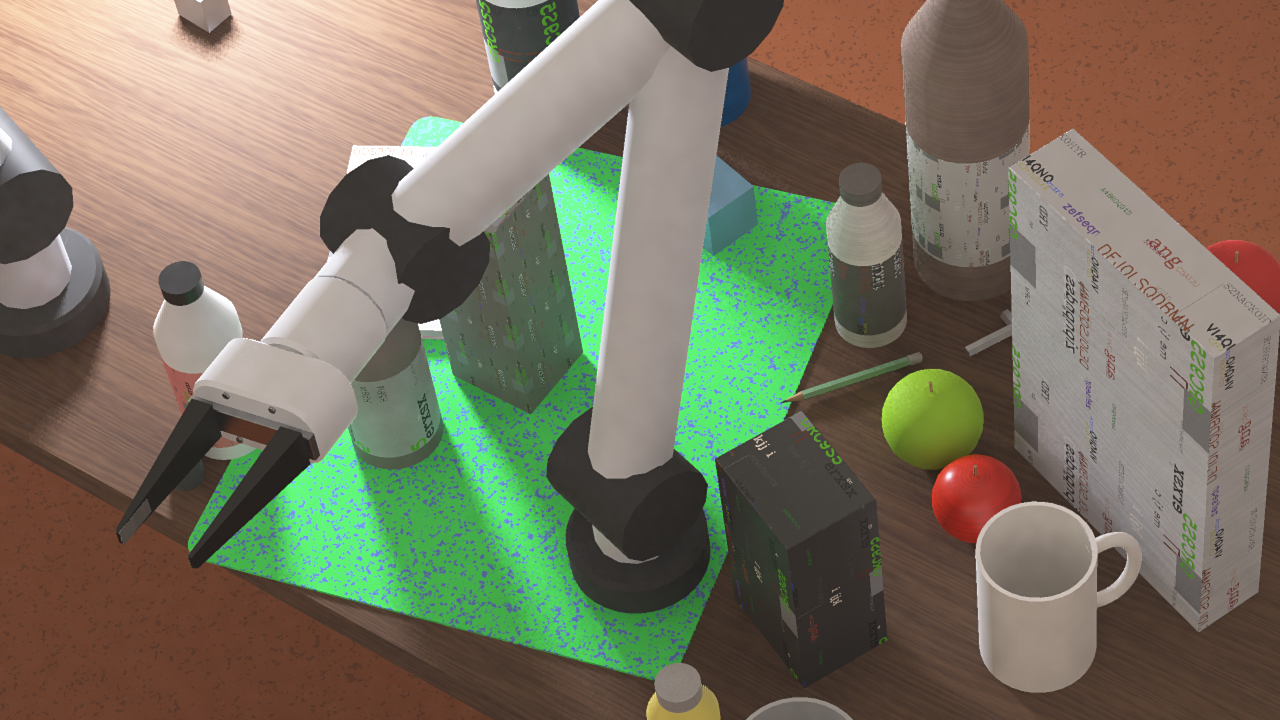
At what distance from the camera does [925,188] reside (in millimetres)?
2335

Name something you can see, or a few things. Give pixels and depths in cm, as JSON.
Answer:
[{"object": "mug", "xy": [1041, 568], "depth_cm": 221.7}, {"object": "bottle", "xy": [866, 260], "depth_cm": 231.6}]

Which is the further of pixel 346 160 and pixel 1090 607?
pixel 346 160

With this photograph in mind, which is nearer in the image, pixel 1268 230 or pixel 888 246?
pixel 888 246

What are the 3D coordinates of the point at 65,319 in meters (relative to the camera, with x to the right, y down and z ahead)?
(-0.433, -0.031, 2.451)

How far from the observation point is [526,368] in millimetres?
2351

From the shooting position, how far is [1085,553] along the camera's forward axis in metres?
2.17

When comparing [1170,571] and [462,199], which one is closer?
[462,199]

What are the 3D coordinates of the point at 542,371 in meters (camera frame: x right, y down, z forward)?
(-0.071, 0.008, 2.374)

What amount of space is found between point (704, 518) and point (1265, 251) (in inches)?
17.73

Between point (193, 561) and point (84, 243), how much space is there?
640 mm

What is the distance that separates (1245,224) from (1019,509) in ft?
3.77

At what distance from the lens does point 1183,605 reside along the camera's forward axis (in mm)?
2213

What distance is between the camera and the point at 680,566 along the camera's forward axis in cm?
224.9

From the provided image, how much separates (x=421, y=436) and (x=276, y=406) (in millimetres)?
397

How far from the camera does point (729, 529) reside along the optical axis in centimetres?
219.3

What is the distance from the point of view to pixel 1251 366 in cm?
201.1

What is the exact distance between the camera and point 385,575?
2.31m
